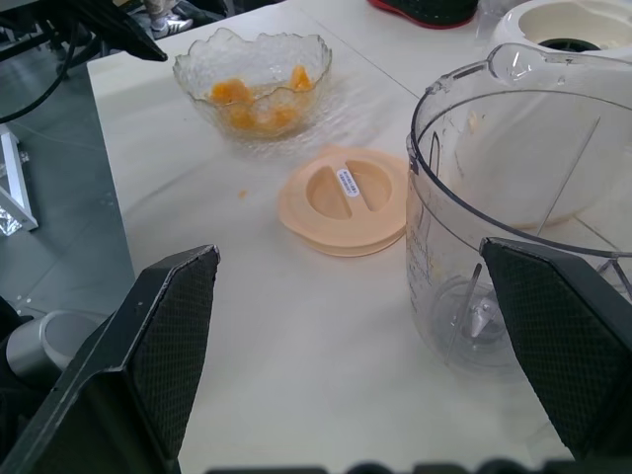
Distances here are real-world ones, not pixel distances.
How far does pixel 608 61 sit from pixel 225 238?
0.314m

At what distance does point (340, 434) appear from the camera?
26.0 centimetres

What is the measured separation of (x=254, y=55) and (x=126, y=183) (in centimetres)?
23.7

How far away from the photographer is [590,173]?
23.4cm

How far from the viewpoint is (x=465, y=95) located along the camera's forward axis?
203 millimetres

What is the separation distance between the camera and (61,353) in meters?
0.389

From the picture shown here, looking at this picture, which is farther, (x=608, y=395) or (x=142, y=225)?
(x=142, y=225)

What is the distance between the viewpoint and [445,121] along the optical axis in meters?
0.206

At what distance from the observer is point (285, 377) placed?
11.38 inches

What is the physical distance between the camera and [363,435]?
0.257 meters

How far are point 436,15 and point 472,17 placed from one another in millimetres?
63

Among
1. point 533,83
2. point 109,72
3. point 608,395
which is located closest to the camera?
point 608,395

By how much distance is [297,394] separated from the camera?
281 millimetres

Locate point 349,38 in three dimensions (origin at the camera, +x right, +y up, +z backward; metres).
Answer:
(0.059, 0.318, -0.621)

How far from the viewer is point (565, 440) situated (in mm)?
69

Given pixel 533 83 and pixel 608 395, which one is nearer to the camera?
pixel 608 395

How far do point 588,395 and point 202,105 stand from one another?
17.43 inches

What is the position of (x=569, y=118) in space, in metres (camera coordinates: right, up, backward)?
(0.138, 0.063, -0.207)

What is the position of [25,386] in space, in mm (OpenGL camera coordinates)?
(-265, -139, -353)

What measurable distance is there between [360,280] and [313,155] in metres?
0.176

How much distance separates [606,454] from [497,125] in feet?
0.658

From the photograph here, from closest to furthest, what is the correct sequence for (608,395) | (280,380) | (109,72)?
(608,395), (280,380), (109,72)
